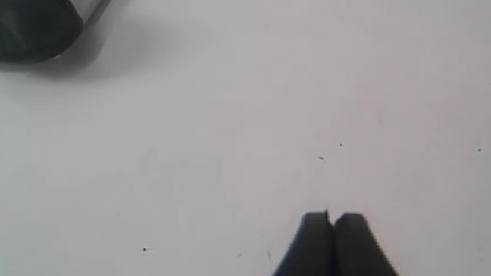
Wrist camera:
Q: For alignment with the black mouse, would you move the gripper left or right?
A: left
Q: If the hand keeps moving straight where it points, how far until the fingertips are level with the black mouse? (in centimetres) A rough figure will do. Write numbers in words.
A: twenty-seven centimetres
